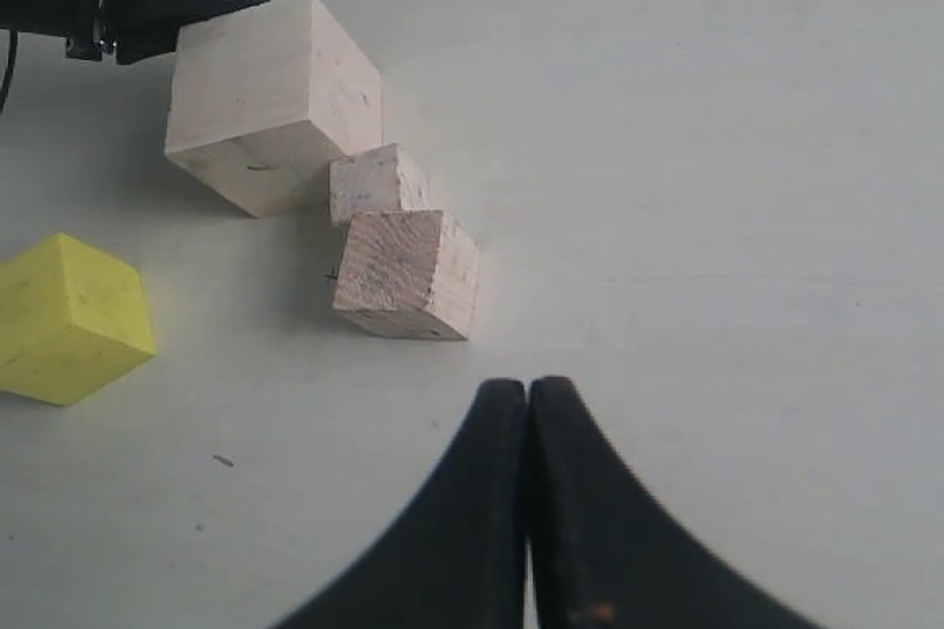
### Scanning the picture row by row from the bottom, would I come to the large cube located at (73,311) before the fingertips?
no

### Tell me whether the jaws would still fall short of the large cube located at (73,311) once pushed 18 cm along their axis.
yes

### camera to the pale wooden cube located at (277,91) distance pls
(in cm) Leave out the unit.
38.7

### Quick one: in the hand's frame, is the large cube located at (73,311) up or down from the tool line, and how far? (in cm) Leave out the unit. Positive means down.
11.1

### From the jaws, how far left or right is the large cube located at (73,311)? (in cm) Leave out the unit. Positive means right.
-21.9

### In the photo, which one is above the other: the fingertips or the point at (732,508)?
the fingertips

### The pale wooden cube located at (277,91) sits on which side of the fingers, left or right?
left

